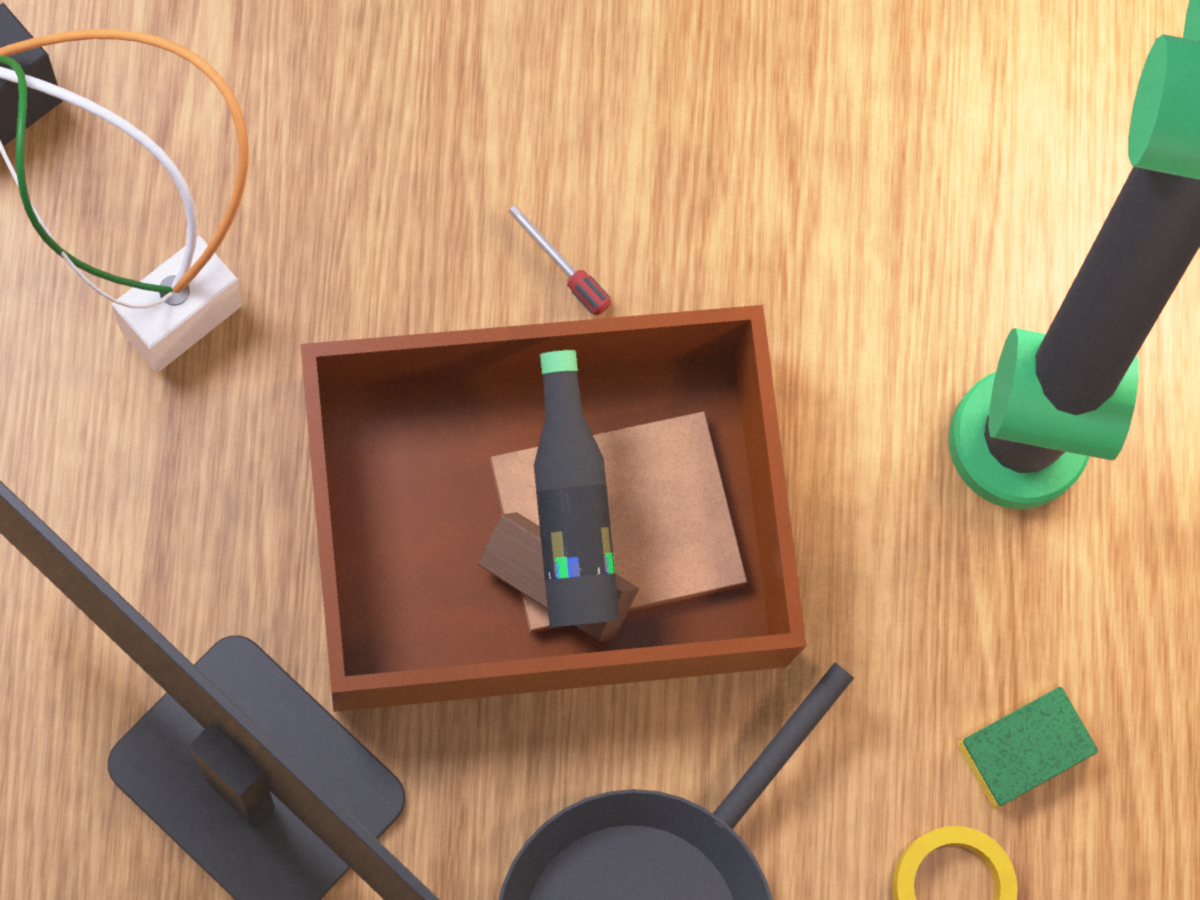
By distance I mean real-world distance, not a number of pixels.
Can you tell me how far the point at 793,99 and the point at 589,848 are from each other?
0.717 meters

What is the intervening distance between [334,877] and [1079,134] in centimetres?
96.8

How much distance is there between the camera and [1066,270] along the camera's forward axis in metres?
2.575

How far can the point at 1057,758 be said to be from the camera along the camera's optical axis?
2443mm

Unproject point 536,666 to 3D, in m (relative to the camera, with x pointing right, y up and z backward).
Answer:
(-0.053, -0.181, -2.332)

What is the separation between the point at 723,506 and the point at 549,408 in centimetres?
20.7

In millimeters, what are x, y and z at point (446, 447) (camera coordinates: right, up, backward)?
(-137, 2, -2488)

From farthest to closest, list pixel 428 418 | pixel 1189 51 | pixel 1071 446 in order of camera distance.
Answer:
pixel 428 418
pixel 1071 446
pixel 1189 51

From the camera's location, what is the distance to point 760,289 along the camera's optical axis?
2547mm

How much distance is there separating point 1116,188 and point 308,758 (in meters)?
0.910

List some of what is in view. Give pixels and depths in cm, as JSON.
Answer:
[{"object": "bottle", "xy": [572, 505], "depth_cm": 233.8}]

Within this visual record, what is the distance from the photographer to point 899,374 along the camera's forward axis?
2540 millimetres

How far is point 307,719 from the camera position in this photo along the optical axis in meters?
2.417

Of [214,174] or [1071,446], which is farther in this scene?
[214,174]

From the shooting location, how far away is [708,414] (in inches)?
98.97

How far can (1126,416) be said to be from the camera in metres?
2.316

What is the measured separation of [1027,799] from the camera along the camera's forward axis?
2.461 m

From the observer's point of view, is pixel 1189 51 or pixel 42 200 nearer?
pixel 1189 51
